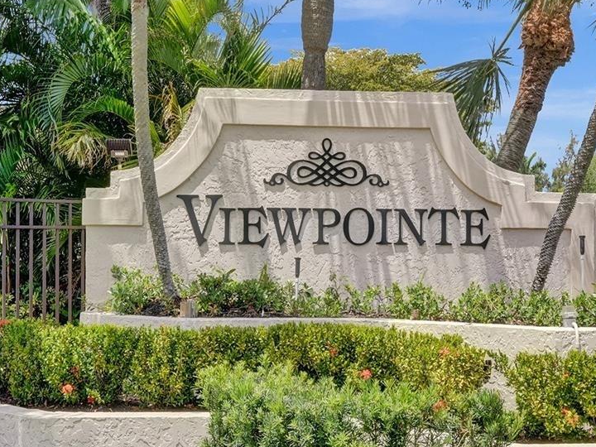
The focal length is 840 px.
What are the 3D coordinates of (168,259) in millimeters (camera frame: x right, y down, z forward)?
(-1469, 416, 9737)

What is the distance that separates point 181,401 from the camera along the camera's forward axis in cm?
731

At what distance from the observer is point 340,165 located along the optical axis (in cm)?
1009

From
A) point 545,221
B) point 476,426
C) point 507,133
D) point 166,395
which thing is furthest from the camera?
point 507,133

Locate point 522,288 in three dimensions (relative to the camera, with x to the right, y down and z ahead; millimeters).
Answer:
(2740, 794, 10108)

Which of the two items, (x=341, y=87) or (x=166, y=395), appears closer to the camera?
(x=166, y=395)

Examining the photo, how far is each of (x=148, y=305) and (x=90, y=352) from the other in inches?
92.7

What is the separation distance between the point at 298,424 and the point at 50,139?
373 inches

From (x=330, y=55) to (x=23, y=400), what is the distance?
16.6 m

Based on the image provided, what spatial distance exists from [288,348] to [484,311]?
275 cm

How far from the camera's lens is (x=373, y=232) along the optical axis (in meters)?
10.1

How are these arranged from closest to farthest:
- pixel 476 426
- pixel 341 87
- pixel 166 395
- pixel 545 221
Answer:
pixel 476 426
pixel 166 395
pixel 545 221
pixel 341 87

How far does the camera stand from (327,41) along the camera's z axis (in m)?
12.2

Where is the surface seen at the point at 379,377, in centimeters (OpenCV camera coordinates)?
(75, 140, 761)

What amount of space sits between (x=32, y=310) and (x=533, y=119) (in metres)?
7.76

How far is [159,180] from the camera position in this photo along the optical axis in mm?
10127

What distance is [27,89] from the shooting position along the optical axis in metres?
14.1

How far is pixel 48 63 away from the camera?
14.1 metres

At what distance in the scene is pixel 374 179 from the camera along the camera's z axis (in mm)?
10092

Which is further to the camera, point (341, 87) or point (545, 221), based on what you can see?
point (341, 87)

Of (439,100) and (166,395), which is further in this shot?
(439,100)

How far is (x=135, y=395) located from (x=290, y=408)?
8.50 feet

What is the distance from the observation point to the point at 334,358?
7.62 m
